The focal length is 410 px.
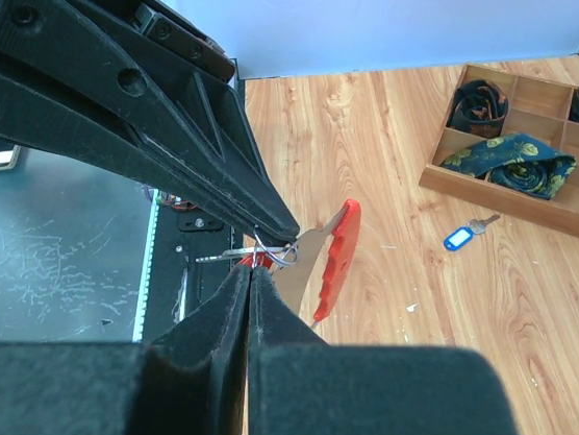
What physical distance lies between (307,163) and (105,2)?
21.45 inches

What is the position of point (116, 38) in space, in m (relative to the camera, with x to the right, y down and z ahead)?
(-0.060, -0.062, 0.136)

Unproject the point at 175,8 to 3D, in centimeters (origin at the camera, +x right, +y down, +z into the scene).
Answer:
(-20.9, -38.2, 73.3)

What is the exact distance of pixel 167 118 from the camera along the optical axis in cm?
13.6

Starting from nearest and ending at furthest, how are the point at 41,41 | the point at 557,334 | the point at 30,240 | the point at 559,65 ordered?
1. the point at 41,41
2. the point at 557,334
3. the point at 30,240
4. the point at 559,65

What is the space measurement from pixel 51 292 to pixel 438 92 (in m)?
0.736

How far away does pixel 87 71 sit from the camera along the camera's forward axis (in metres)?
0.122

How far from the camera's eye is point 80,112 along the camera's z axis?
0.130 meters

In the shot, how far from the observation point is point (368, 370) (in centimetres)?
3.3

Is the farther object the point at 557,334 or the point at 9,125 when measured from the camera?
the point at 557,334

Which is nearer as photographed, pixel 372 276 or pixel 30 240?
pixel 372 276

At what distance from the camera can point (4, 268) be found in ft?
1.933

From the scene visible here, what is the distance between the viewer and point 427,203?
0.634m

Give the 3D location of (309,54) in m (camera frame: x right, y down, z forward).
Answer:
(0.041, -0.331, 0.830)

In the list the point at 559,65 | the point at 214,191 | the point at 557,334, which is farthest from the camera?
the point at 559,65

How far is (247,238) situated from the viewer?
1.996 ft

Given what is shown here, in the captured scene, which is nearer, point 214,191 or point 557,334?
point 214,191

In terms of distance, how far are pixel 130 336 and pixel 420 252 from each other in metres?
0.421

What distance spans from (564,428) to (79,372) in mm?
590

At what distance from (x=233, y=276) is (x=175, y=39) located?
9.7cm

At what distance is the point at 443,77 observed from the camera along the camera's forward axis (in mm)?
787

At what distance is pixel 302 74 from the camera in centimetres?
86.6

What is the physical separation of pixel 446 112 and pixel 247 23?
401 millimetres
